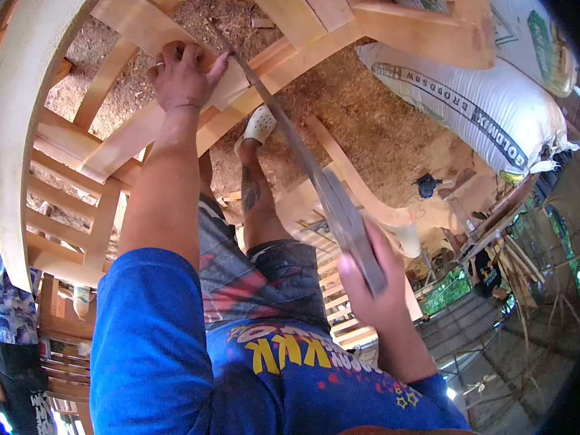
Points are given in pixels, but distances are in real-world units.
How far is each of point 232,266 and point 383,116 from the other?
3.483 feet

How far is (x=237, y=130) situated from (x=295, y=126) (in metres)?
0.259

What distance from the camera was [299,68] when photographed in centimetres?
38.0

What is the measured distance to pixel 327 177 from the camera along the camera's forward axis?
0.719ft

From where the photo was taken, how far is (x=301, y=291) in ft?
1.631

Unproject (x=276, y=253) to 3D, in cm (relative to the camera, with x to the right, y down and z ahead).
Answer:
(-3.3, 9.1, 56.7)

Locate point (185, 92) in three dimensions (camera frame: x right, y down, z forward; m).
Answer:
(-0.166, -0.203, 0.291)

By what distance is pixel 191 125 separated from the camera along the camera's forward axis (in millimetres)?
305

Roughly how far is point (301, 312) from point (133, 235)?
1.261 feet

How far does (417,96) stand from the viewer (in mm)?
661

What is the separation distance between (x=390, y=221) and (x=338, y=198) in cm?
44.4

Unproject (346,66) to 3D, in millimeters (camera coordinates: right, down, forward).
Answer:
(252, -628, 753)

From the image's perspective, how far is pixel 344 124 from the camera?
3.304 feet

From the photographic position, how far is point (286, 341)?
0.755 feet

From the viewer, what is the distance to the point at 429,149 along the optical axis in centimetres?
135.7

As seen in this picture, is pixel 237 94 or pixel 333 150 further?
pixel 333 150

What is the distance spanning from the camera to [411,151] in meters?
1.324

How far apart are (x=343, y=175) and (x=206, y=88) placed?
0.550m

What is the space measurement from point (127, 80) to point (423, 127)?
1.578m
